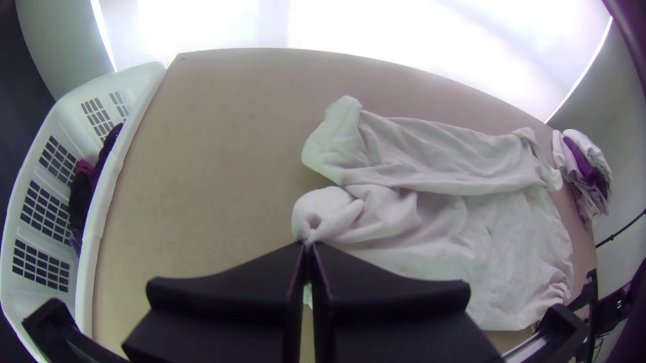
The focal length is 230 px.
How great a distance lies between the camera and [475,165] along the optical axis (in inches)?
11.17

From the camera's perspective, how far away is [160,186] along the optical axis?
0.738 feet

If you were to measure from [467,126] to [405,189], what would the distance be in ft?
0.774

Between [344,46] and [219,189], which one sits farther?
[344,46]

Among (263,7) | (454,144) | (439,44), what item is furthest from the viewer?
(439,44)

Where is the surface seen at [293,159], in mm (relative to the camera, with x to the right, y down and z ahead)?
(-15, -30, 258)

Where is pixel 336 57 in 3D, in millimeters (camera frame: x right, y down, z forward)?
(53, -235, 376)

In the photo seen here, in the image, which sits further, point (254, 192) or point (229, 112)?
point (229, 112)

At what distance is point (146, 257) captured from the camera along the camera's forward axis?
0.187 metres

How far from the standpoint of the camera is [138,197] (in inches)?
8.47

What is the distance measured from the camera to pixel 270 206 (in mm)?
229

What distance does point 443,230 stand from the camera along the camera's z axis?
0.733ft

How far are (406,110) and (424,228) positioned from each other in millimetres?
195

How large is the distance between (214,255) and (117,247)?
0.122m

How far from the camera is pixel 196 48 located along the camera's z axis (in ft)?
1.236

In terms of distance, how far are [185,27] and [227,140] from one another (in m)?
0.311

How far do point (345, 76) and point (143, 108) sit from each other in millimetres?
323

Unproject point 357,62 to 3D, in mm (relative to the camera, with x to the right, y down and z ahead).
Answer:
(93, -228, 376)

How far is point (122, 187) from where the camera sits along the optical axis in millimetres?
217

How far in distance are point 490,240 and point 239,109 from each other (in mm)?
379

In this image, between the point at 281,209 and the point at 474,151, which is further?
the point at 474,151

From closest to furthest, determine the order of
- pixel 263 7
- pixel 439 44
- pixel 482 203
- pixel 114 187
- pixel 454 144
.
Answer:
pixel 114 187
pixel 482 203
pixel 454 144
pixel 263 7
pixel 439 44

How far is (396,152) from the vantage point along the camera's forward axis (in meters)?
0.263
